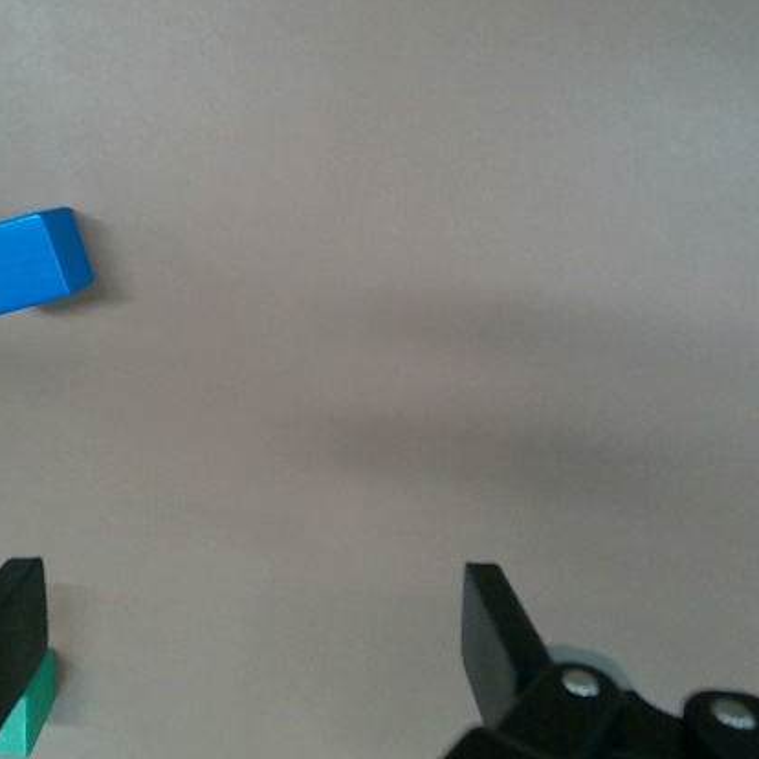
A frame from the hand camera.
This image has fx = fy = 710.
* **lateral move to align with the blue block at (30, 263):** left: 5.6 in
* **forward reach from the jaw tips to the blue block at (30, 263):** 9.5 in
* **required vertical end effector shift to the blue block at (30, 263), wrist frame:** up: 2.6 in
